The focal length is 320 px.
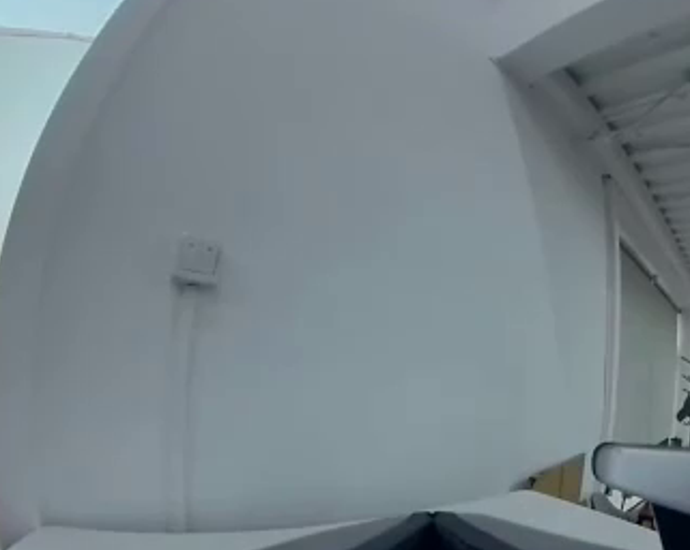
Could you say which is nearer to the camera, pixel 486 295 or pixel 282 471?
pixel 282 471

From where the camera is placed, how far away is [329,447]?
2.161 ft

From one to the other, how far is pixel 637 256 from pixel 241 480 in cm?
326.9

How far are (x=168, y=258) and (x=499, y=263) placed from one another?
0.933 metres

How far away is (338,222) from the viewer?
786mm

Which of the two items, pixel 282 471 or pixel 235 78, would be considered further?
pixel 235 78

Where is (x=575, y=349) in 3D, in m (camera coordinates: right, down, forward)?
(1.020, 0.298, 1.178)

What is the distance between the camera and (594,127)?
1469 millimetres

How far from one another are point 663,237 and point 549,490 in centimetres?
258.9

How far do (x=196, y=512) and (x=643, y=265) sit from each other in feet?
11.717

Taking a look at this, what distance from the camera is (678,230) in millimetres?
2109

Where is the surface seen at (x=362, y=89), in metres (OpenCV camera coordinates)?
(0.027, -0.518, 0.888)

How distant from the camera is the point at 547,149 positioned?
4.373 ft

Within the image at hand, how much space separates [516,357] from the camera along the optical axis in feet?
3.204

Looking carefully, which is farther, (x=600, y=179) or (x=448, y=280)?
(x=600, y=179)

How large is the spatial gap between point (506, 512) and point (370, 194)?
33.62 inches

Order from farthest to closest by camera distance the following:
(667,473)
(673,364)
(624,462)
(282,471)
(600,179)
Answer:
1. (673,364)
2. (600,179)
3. (282,471)
4. (624,462)
5. (667,473)

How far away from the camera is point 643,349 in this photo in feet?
6.796

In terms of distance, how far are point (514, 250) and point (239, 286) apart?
2.985 ft

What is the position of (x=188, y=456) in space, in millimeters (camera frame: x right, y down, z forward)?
(-316, 323, 551)

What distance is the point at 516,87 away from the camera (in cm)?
130.5

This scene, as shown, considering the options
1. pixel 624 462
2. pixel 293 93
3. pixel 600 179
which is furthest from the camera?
pixel 600 179

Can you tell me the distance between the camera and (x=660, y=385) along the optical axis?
2335 mm
